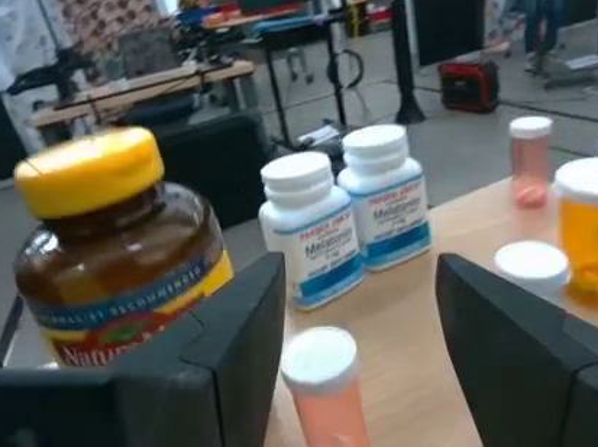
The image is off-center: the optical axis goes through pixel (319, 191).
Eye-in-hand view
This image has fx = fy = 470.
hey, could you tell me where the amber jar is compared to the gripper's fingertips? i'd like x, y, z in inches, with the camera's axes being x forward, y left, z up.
[1.6, 2.9, -0.1]
